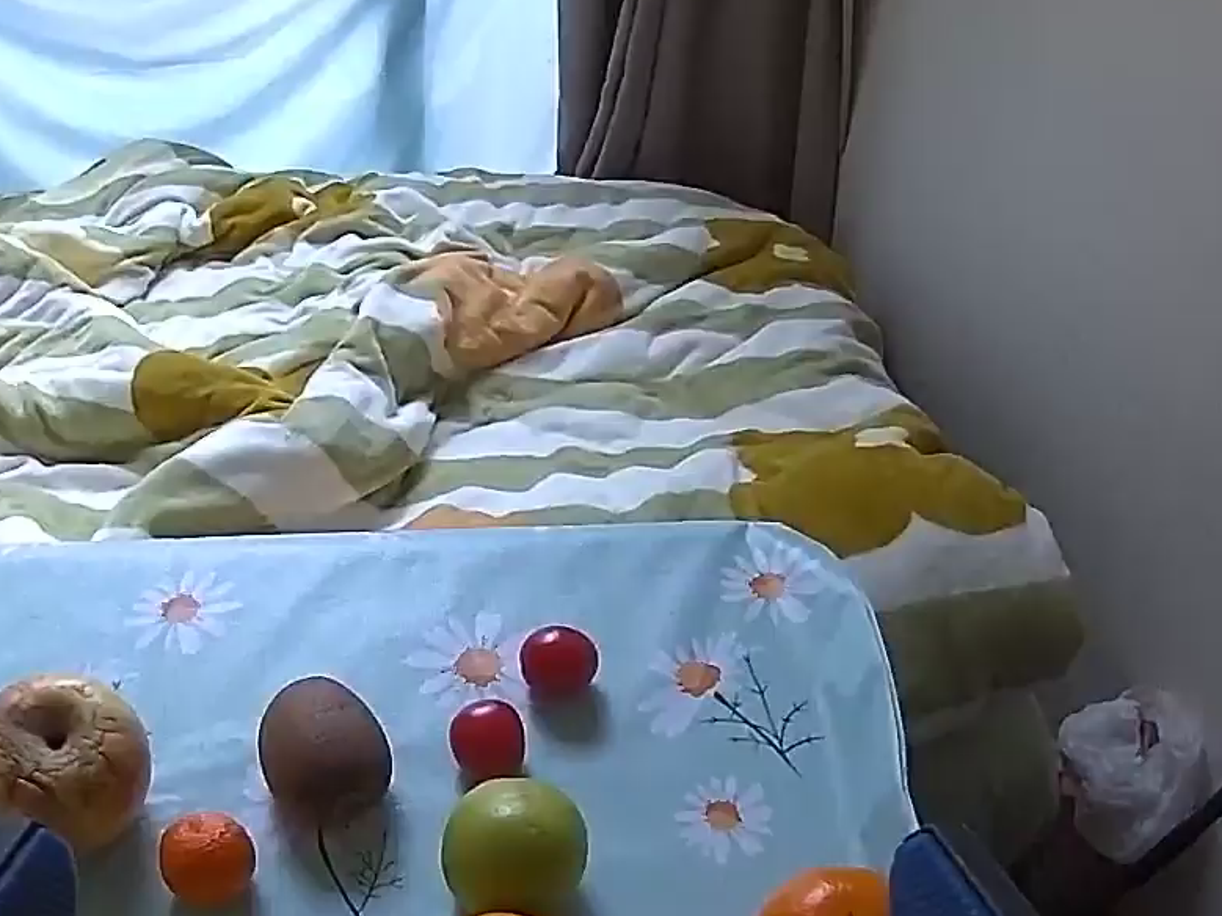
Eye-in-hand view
Q1. Was the camera aimed too far left to have the kiwi centred?
A1. no

Q2. After spinning the image a full circle, would the kiwi lie right or left of centre?
A2. left

